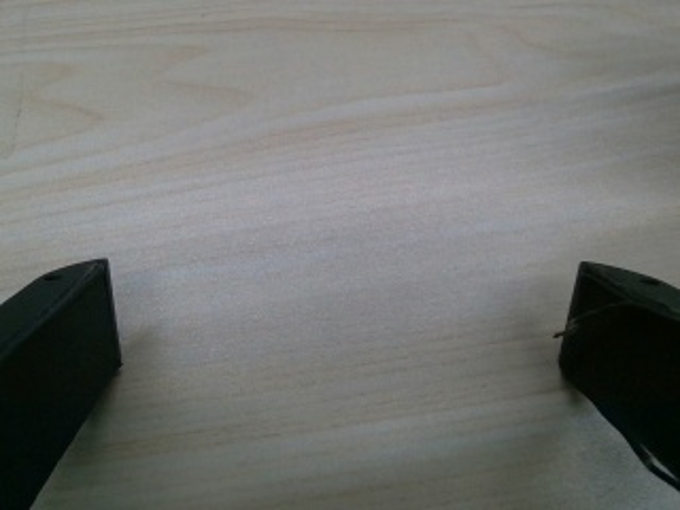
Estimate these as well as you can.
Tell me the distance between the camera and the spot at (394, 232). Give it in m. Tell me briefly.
Estimated at 0.116 metres.
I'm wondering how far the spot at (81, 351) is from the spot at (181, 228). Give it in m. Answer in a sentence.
I'd say 0.047 metres.
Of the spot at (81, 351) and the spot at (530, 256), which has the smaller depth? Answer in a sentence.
The spot at (81, 351) is nearer.
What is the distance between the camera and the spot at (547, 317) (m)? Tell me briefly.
Close to 0.110 metres.
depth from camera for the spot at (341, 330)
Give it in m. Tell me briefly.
Maybe 0.104 metres.
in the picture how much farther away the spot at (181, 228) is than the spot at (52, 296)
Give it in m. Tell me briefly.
Close to 0.046 metres.
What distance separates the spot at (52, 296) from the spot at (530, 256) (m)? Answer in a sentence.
It comes to 0.103 metres.
